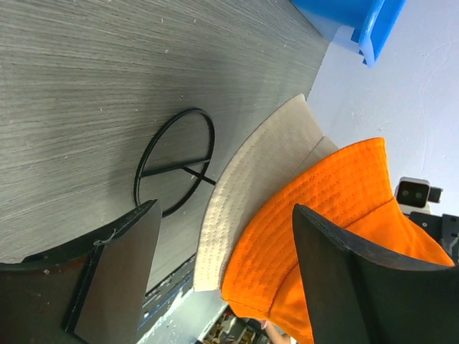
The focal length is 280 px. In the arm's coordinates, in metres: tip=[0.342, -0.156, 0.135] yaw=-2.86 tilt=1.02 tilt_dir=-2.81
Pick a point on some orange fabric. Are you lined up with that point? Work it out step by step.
Orange fabric: pixel (346, 188)
Going straight down, the gripper lands at: (72, 125)
Offset right in the image ≈ 0.086 m
Offset up in the image ≈ -0.041 m
Image right, in the arm's axes = (cos(yaw), sin(yaw)) = (cos(-2.86), sin(-2.86)) = (-0.961, -0.278)
Image up, in the arm's axes = (-sin(yaw), cos(yaw)) = (0.278, -0.961)
Move = offset right × image right + offset up × image up = 0.086 × (-0.961, -0.278) + (-0.041) × (0.278, -0.961) = (-0.094, 0.015) m
New position = tip + move = (0.342, -0.156) + (-0.094, 0.015) = (0.248, -0.141) m
Length of the move = √((-0.094)² + 0.015²) = 0.095 m
Lined up (within 0.02 m)? 0.095 ≥ 0.02, so no
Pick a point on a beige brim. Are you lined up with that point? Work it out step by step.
Beige brim: pixel (289, 142)
Going straight down, the gripper lands at: (72, 125)
Offset right in the image ≈ 0.104 m
Offset up in the image ≈ -0.035 m
Image right, in the arm's axes = (cos(yaw), sin(yaw)) = (cos(-2.86), sin(-2.86)) = (-0.961, -0.278)
Image up, in the arm's axes = (-sin(yaw), cos(yaw)) = (0.278, -0.961)
Move = offset right × image right + offset up × image up = 0.104 × (-0.961, -0.278) + (-0.035) × (0.278, -0.961) = (-0.110, 0.005) m
New position = tip + move = (0.342, -0.156) + (-0.110, 0.005) = (0.232, -0.151) m
Length of the move = √((-0.110)² + 0.005²) = 0.110 m
Lined up (within 0.02 m)? 0.110 ≥ 0.02, so no
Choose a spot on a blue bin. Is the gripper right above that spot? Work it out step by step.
Blue bin: pixel (359, 25)
Going straight down, the gripper lands at: (72, 125)
Offset right in the image ≈ 0.316 m
Offset up in the image ≈ -0.006 m, after correcting for the viewing angle (in raw pixels, the point is above the landing spot)
Image right, in the arm's axes = (cos(yaw), sin(yaw)) = (cos(-2.86), sin(-2.86)) = (-0.961, -0.278)
Image up, in the arm's axes = (-sin(yaw), cos(yaw)) = (0.278, -0.961)
Move = offset right × image right + offset up × image up = 0.316 × (-0.961, -0.278) + (-0.006) × (0.278, -0.961) = (-0.305, -0.082) m
New position = tip + move = (0.342, -0.156) + (-0.305, -0.082) = (0.037, -0.238) m
Length of the move = √((-0.305)² + (-0.082)²) = 0.316 m
Lined up (within 0.02 m)? 0.316 ≥ 0.02, so no
